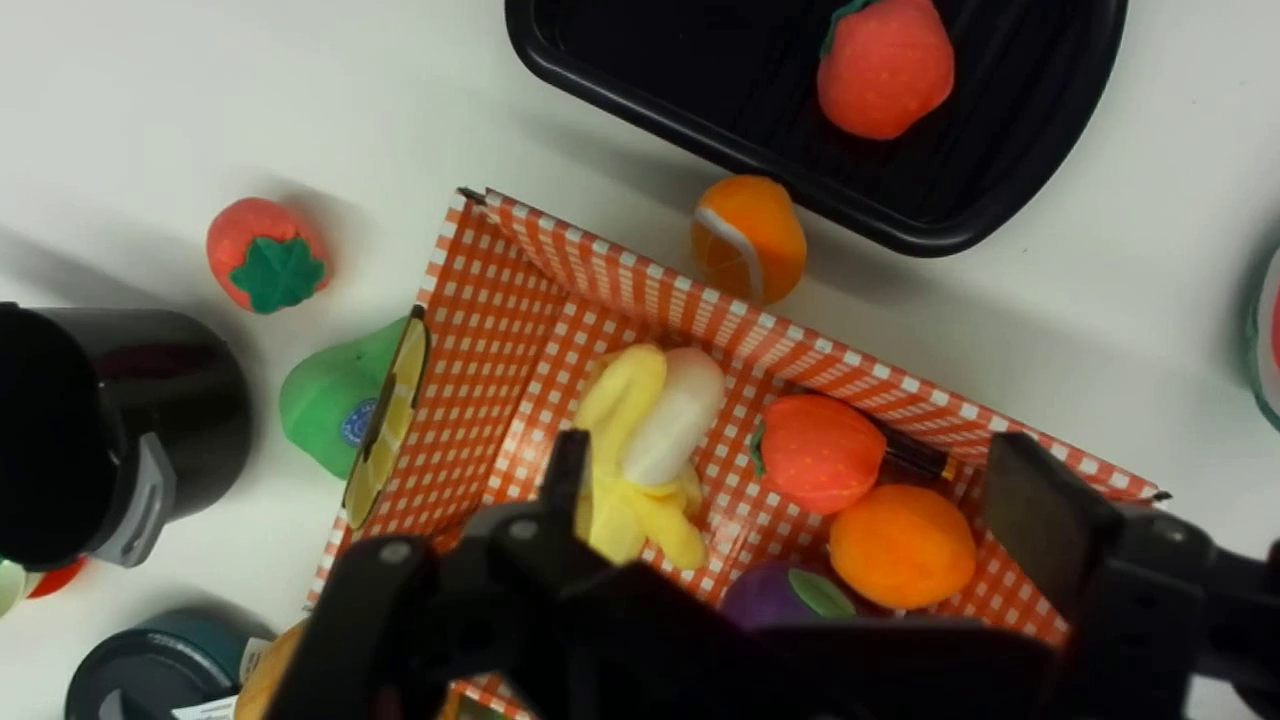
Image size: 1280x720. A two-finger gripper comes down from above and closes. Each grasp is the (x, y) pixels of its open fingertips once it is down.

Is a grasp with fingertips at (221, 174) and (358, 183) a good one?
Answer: No

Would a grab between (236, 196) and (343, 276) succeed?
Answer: Yes

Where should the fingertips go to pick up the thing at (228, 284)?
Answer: [[268, 190], [295, 323]]

